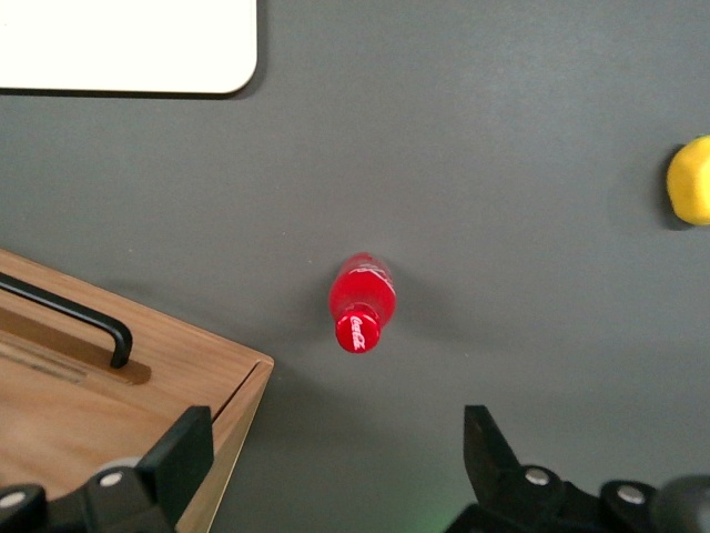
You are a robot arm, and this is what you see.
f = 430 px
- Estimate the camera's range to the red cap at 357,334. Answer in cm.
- 25.6 cm
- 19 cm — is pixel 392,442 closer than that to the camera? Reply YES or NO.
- NO
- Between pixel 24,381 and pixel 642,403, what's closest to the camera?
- Pixel 24,381
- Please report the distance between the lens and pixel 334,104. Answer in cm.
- 41.2 cm
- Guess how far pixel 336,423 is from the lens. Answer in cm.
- 46.5 cm
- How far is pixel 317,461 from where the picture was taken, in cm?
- 47.2 cm
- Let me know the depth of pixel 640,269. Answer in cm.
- 43.4 cm
